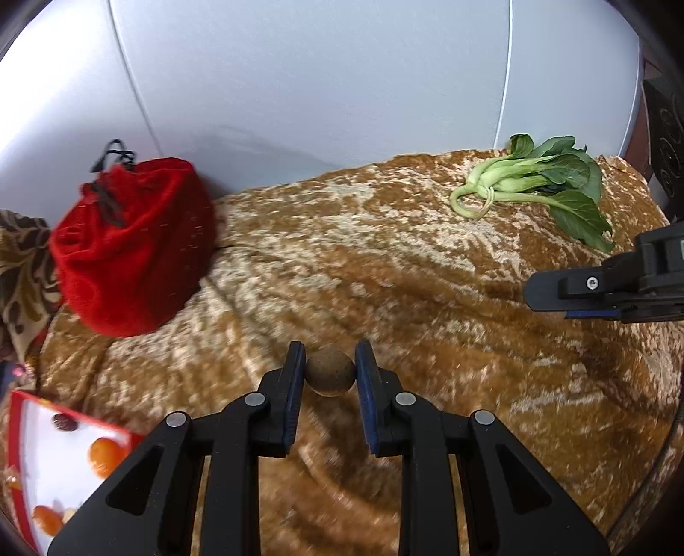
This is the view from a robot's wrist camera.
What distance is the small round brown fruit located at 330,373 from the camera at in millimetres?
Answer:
106
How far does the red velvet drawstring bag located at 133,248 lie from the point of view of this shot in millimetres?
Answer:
138
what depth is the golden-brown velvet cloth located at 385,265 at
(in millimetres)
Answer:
170
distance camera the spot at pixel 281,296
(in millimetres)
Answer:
179
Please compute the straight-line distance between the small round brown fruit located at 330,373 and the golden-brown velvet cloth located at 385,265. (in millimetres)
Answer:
88
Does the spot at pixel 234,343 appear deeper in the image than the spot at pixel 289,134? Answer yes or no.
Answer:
No.
